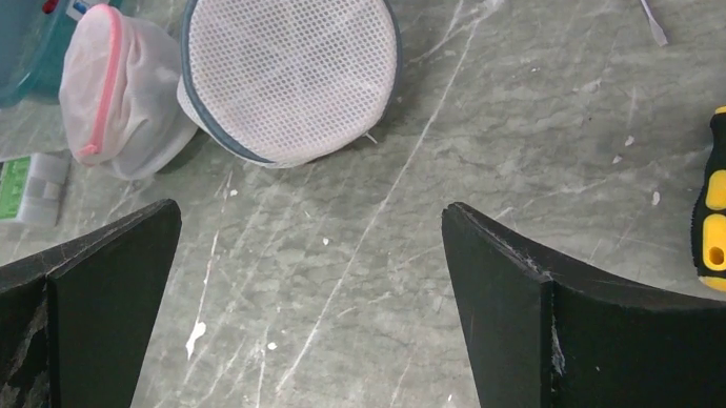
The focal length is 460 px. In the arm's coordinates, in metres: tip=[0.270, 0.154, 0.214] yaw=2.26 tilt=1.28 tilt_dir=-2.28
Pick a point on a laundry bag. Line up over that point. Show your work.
Laundry bag: at (125, 123)
Spot straight below the gripper: (464, 271)
Error right in the picture: about -0.264 m
Error up in the picture: about 0.134 m
Picture right, in the arm's axes = (cos(yaw), sin(yaw)) = (cos(2.26), sin(2.26)) = (-0.636, 0.772)
Picture up, in the arm's axes = (-sin(yaw), cos(yaw)) = (-0.772, -0.636)
Move = error right * picture right + error up * picture up = -0.264 * (-0.636, 0.772) + 0.134 * (-0.772, -0.636) = (0.064, -0.289) m
Target = tip + move = (0.270, 0.154) + (0.064, -0.289) = (0.334, -0.135) m
Length of the move = sqrt(0.064^2 + (-0.289)^2) = 0.296 m
Lined up to begin with (within 0.02 m)? 0.296 >= 0.02, so no
